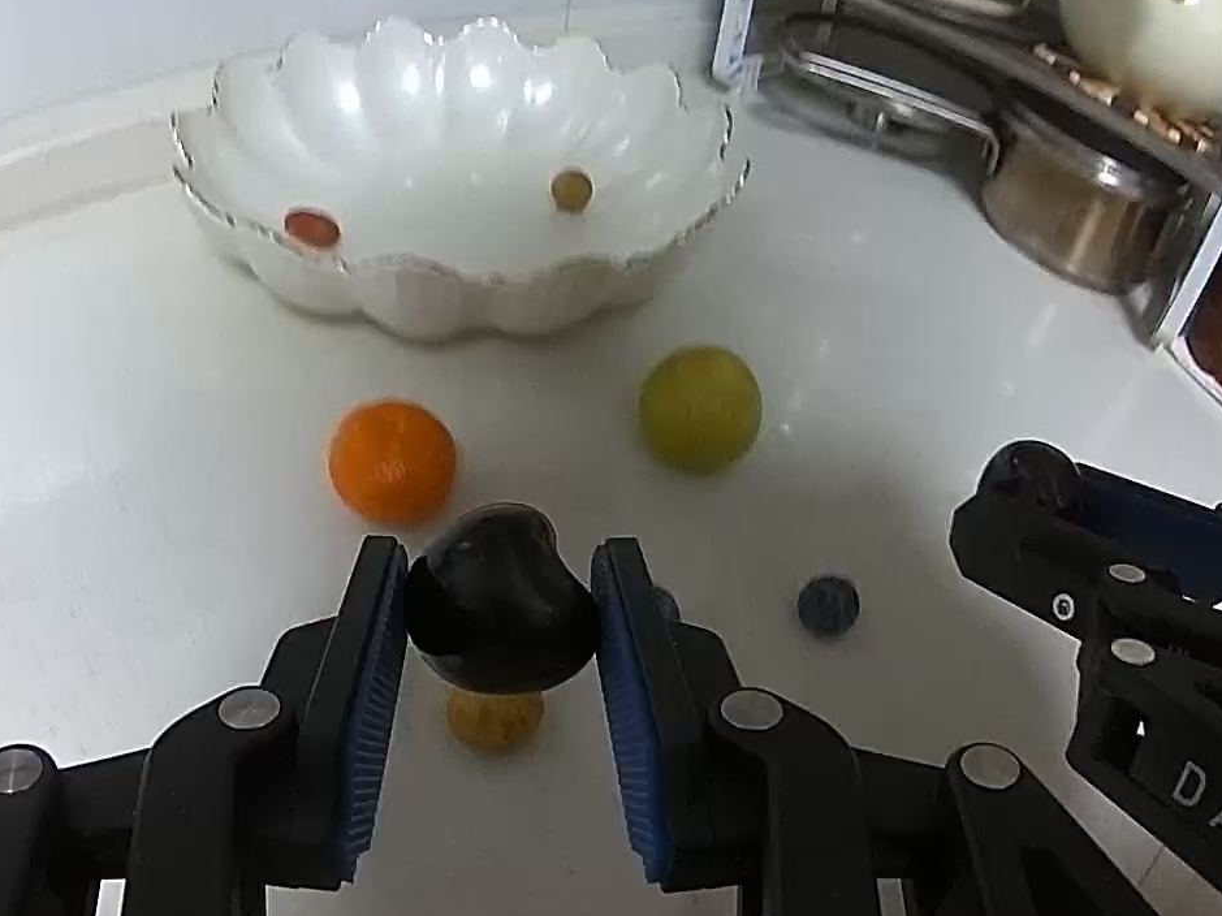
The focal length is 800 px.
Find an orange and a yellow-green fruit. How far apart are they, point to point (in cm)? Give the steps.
Orange: pixel (388, 457), depth: about 26.5 cm
Yellow-green fruit: pixel (699, 404), depth: about 28.8 cm
Difference in the image plane: about 11.2 cm
Depth difference = 28.8 - 26.5 = 2.3 cm
Distance = sqrt(difference in the image plane^2 + depth difference^2) = sqrt(11.2^2 + 2.3^2) = 11.4 cm
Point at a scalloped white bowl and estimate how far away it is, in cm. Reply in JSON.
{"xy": [431, 145], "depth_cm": 48.1}
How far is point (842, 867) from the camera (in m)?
0.05
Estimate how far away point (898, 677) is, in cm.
23.9
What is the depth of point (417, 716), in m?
0.23
